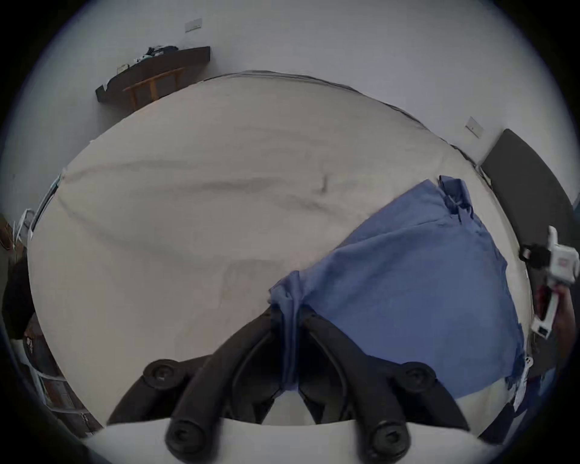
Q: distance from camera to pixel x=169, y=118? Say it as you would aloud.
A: twenty-nine centimetres
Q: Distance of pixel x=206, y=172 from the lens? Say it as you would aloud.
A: nineteen centimetres
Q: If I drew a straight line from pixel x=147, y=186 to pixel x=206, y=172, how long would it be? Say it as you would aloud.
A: nine centimetres
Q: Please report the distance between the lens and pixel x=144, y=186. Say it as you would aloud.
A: seventeen centimetres
